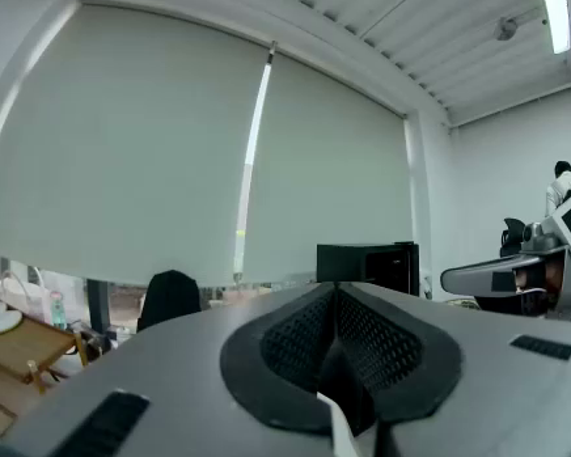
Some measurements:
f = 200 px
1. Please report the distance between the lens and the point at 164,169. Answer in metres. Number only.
1.01
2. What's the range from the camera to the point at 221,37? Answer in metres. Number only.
1.04
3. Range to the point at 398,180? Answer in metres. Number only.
1.76
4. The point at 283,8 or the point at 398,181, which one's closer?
point at 283,8
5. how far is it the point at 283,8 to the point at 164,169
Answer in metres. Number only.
1.43
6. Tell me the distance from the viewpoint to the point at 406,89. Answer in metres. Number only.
1.54
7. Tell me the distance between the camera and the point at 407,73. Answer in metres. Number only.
1.47
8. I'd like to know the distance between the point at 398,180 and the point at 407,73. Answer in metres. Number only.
1.27
